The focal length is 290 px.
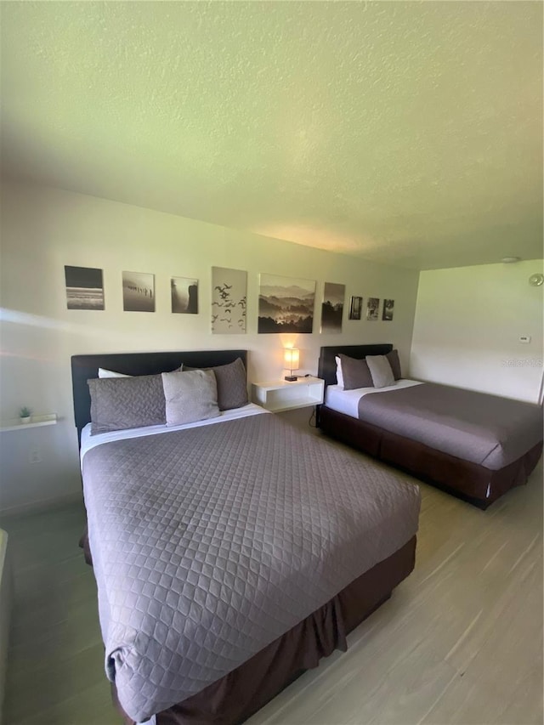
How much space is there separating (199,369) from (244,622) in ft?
6.12

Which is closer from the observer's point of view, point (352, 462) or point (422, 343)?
point (352, 462)

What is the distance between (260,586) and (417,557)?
1410 millimetres

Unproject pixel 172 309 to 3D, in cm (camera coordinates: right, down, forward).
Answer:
(-87, -46, 251)

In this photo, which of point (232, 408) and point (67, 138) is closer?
point (67, 138)

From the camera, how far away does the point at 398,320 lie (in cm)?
430

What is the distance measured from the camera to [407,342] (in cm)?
453

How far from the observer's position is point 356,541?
1.20m

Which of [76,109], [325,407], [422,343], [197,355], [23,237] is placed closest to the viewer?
[76,109]

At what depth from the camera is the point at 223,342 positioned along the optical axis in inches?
111

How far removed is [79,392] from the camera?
216 cm

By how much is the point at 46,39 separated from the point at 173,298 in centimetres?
171

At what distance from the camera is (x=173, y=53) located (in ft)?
2.87

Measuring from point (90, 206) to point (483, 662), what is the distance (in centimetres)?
345

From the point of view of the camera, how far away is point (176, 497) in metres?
1.33

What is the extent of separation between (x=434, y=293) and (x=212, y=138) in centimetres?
400

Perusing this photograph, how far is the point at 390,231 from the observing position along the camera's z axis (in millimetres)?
2525

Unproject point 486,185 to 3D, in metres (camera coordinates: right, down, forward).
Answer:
(1.23, -1.01, 1.64)

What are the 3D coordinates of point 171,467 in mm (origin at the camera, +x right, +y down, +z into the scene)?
(-556, 578, 1587)

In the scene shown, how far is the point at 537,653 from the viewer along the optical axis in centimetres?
133

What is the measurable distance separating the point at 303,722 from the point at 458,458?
2003 millimetres

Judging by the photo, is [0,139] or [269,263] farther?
[269,263]

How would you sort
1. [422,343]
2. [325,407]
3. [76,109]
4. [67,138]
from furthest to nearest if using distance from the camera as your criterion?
[422,343]
[325,407]
[67,138]
[76,109]
